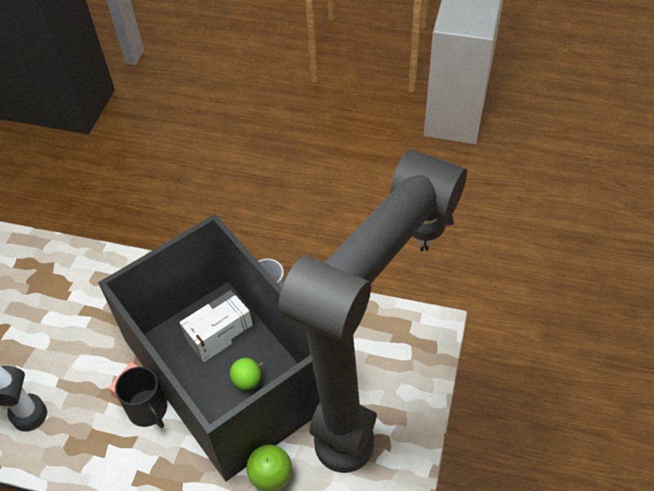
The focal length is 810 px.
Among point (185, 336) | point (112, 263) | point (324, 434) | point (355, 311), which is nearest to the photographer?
point (355, 311)

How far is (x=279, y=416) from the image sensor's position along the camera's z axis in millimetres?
1450

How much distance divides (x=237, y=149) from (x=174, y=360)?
141.0 centimetres

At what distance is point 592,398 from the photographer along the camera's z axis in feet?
7.543

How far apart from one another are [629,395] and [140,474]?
4.756 feet

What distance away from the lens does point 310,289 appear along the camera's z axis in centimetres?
102.2

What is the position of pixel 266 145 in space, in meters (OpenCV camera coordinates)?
(-0.219, -0.364, 2.932)

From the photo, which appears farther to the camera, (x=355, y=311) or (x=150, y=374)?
(x=150, y=374)

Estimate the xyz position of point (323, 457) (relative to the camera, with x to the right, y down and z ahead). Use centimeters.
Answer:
(-0.7, 38.8, 147.6)

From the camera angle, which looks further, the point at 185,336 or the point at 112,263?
the point at 112,263

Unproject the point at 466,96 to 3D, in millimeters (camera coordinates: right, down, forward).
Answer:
(472, -503, 2732)

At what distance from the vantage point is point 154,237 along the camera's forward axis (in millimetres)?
2697

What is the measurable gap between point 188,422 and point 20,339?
0.456 metres

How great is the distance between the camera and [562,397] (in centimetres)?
230.5

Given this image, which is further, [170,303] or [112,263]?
[112,263]

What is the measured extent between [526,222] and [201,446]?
1.544 metres

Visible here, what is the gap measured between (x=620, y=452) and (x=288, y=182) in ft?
4.487

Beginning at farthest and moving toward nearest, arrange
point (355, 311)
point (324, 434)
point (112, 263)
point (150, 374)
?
1. point (112, 263)
2. point (150, 374)
3. point (324, 434)
4. point (355, 311)

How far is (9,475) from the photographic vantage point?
1.511 m

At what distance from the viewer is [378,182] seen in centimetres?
281.0

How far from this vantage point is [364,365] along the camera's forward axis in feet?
5.326

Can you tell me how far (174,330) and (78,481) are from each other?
35.1cm

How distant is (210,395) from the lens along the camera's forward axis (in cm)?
159.1
